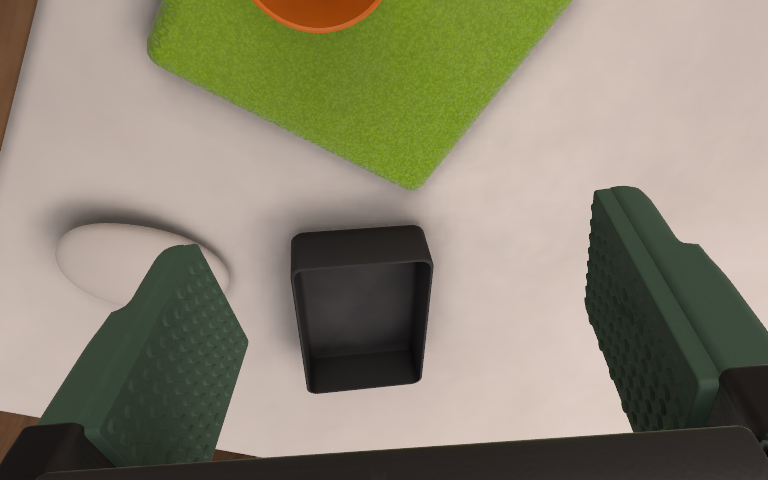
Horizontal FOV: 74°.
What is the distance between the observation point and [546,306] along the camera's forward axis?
56.1 cm

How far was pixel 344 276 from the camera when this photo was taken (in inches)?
19.18

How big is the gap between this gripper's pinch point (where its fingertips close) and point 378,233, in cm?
31.5

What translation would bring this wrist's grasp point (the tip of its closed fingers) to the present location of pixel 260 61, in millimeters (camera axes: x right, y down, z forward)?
(-83, -123, 193)

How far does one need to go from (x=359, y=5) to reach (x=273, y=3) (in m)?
0.04

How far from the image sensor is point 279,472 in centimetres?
6.6

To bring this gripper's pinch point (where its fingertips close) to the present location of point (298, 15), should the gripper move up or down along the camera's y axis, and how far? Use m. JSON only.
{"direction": "up", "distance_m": 0.112}

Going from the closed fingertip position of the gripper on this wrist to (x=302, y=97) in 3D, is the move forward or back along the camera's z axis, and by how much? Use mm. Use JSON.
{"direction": "forward", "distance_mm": 212}

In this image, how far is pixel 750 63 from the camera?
39.8 centimetres

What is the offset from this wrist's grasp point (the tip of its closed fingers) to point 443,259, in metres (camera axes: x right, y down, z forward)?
(0.054, 0.010, 0.363)

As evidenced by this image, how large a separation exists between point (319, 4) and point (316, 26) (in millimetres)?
29

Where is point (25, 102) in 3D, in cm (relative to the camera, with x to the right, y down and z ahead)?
(-24.5, -9.4, 34.6)

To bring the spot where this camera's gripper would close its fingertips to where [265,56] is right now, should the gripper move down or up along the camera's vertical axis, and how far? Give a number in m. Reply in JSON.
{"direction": "up", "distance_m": 0.126}

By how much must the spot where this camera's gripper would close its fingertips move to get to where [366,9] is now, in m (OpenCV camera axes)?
(-0.011, -0.111, 0.092)

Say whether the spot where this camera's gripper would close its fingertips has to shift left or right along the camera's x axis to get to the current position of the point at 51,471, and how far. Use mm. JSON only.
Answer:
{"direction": "left", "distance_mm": 56}

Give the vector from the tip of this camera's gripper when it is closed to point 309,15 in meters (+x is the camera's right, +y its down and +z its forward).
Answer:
(-0.038, -0.114, 0.105)

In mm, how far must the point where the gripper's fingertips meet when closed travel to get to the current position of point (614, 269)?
52

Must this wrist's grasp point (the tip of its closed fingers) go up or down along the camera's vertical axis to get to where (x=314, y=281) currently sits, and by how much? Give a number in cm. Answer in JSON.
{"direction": "down", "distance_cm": 3.1}

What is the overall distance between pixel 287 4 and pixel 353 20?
36 millimetres

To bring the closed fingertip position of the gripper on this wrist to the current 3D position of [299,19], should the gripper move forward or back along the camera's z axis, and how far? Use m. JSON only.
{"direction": "forward", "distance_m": 0.098}
